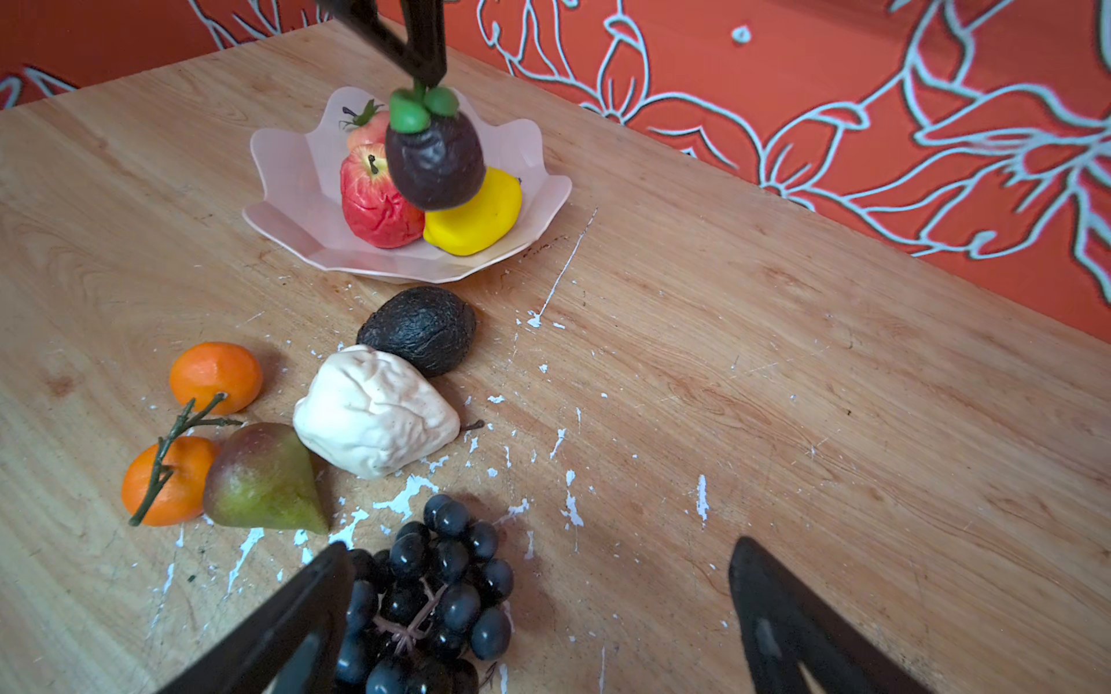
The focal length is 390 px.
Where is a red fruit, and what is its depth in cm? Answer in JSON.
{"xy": [383, 220], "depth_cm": 30.8}
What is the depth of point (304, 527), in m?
0.213
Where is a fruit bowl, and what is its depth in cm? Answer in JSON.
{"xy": [298, 213], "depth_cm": 31.5}
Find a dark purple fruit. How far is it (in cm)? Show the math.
Location: (437, 167)
Endpoints: (390, 174), (482, 151)
Size in pixels = √((482 − 390)² + (174 − 151)²) = 95 px
True size ≈ 5.5 cm
Depth = focal length × true size ÷ size in pixels = 390 × 5.5 ÷ 95 = 22.6 cm
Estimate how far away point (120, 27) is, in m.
0.467
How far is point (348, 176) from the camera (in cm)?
30.1
